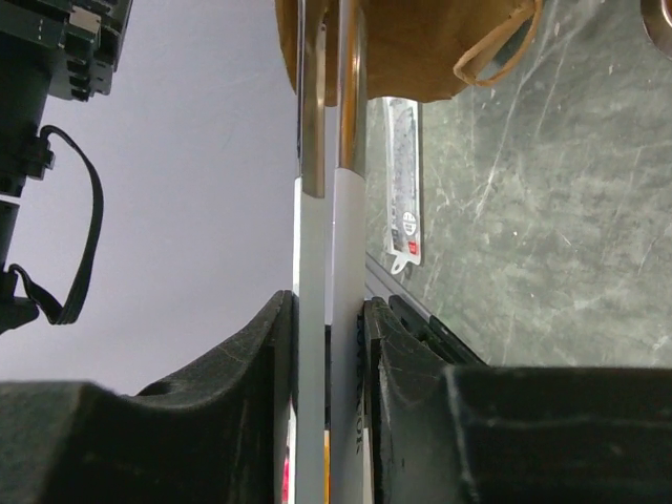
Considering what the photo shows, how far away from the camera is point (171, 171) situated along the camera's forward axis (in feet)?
1.936

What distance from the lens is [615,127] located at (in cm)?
23.0

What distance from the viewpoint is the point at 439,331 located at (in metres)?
0.435

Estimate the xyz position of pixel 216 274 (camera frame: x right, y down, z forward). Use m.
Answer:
(-0.168, 0.032, 0.652)

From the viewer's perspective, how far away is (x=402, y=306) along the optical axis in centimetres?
49.8

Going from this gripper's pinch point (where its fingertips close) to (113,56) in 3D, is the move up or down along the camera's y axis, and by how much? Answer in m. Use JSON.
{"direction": "up", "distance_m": 0.101}

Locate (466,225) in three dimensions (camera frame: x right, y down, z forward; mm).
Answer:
(109, -22, 375)

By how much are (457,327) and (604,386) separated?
0.391 metres

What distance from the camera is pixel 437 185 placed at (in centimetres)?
41.4

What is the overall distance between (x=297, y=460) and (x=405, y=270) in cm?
39.2

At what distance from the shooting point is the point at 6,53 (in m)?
0.171

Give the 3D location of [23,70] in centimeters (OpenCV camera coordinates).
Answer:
(-12.0, -7.0, 17.7)

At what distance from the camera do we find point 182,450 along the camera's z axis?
2.02 inches

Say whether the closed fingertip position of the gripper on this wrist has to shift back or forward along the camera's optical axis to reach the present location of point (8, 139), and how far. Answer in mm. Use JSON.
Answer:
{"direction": "forward", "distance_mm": 27}

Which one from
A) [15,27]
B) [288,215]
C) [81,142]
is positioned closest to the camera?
[15,27]

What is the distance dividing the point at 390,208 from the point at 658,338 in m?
0.319

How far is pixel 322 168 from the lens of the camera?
141mm

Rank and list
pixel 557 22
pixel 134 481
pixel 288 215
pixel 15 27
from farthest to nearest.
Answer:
pixel 288 215 > pixel 557 22 > pixel 15 27 > pixel 134 481

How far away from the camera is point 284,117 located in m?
0.609

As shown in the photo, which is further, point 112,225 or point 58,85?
point 112,225

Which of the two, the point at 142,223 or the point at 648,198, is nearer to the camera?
the point at 648,198

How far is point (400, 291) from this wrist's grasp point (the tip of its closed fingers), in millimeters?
380

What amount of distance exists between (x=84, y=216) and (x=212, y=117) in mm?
202

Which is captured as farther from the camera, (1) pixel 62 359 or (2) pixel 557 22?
(1) pixel 62 359

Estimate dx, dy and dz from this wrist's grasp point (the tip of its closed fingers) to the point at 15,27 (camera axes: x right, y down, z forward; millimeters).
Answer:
(-111, -96, 12)

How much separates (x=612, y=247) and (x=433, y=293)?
21.8 cm

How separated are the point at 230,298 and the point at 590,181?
0.524m
